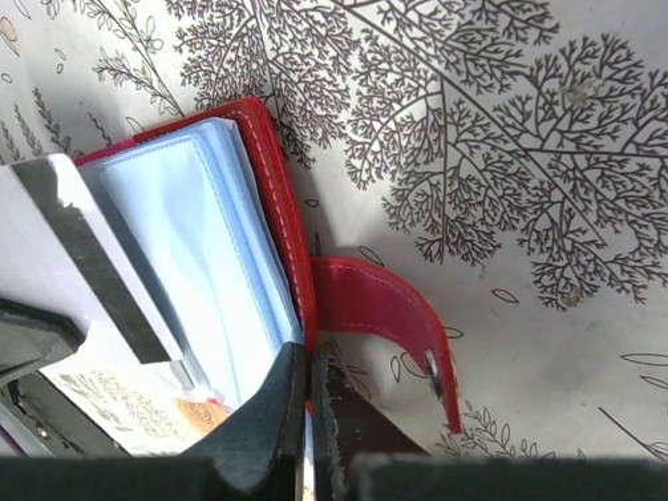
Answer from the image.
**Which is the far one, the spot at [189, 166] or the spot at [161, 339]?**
spot at [161, 339]

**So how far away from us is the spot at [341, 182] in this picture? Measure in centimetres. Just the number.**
13.4

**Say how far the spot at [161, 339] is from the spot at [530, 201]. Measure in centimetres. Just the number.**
13.1

